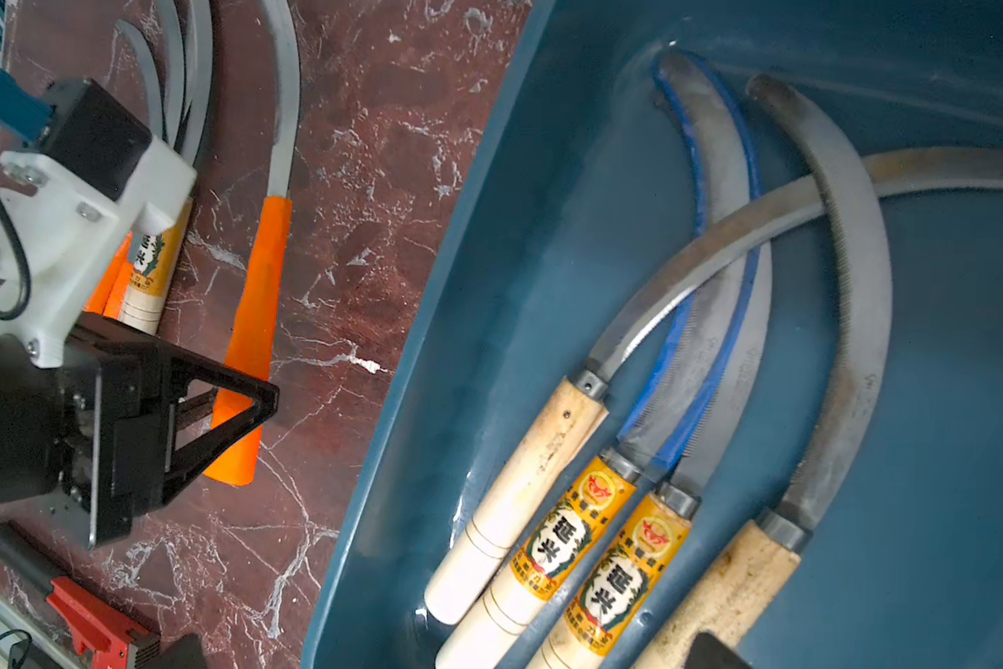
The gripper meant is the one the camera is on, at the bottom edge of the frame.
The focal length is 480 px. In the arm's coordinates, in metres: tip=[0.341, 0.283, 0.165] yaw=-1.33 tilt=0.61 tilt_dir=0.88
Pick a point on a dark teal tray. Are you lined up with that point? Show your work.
Dark teal tray: at (947, 630)
Spot straight below the gripper: (554, 512)
Offset right in the picture ≈ 0.141 m
Offset up in the picture ≈ -0.031 m
Picture right, in the arm's axes = (cos(yaw), sin(yaw)) = (cos(-1.33), sin(-1.33)) = (0.238, -0.971)
Picture up, in the arm's axes = (-sin(yaw), cos(yaw)) = (0.971, 0.238)
Move = offset right * picture right + offset up * picture up = 0.141 * (0.238, -0.971) + (-0.031) * (0.971, 0.238) = (0.003, -0.144) m
Goal = tip + move = (0.341, 0.283) + (0.003, -0.144) = (0.344, 0.139) m
Length of the move = sqrt(0.003^2 + (-0.144)^2) = 0.144 m
Lined up (within 0.02 m)? 0.144 >= 0.02, so no
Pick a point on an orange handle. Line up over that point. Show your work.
Orange handle: at (257, 313)
Spot straight below the gripper: (554, 512)
Offset right in the picture ≈ -0.150 m
Offset up in the picture ≈ 0.087 m
Picture right, in the arm's axes = (cos(yaw), sin(yaw)) = (cos(-1.33), sin(-1.33)) = (0.238, -0.971)
Picture up, in the arm's axes = (-sin(yaw), cos(yaw)) = (0.971, 0.238)
Move = offset right * picture right + offset up * picture up = -0.150 * (0.238, -0.971) + 0.087 * (0.971, 0.238) = (0.049, 0.166) m
Goal = tip + move = (0.341, 0.283) + (0.049, 0.166) = (0.390, 0.449) m
Length of the move = sqrt(0.049^2 + 0.166^2) = 0.173 m
Lined up already (within 0.02 m)? 0.173 >= 0.02, so no
